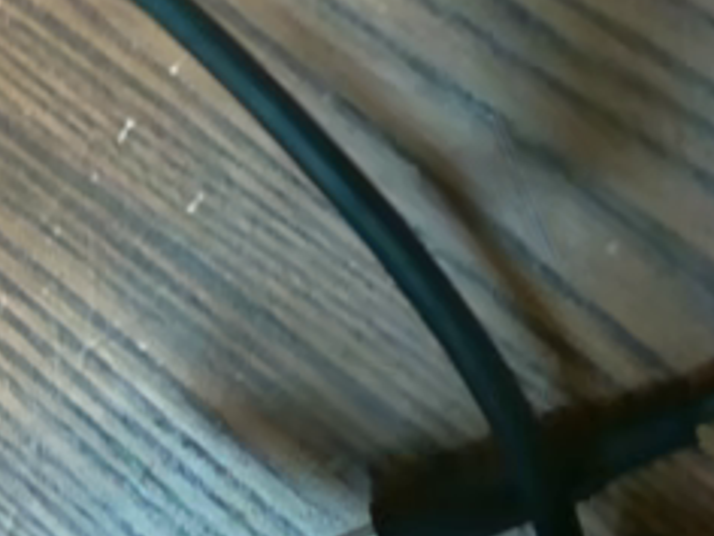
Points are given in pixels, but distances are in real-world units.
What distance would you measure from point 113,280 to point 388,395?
38mm

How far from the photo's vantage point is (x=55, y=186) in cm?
12.4

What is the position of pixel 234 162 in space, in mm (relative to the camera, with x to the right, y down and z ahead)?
(-15, -13, 118)

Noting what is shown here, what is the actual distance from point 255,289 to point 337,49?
0.030 m

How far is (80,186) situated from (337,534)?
5.4 centimetres

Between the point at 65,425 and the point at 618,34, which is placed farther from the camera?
the point at 65,425

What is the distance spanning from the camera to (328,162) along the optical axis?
114mm

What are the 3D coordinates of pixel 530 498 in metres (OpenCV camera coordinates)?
(0.019, 0.025, 0.110)

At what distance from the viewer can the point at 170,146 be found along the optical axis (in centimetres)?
12.0

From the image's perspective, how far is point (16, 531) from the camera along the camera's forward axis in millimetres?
133

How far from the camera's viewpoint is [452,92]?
0.362ft

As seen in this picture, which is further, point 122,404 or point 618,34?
point 122,404

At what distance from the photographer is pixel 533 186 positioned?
11.0 cm

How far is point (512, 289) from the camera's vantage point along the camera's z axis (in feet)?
0.366

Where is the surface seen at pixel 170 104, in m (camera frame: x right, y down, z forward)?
(-0.023, -0.020, 0.119)

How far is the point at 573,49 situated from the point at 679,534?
54 millimetres

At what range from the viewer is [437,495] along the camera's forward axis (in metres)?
0.115

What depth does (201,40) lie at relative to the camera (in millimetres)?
116

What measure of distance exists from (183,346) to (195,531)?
0.024 metres
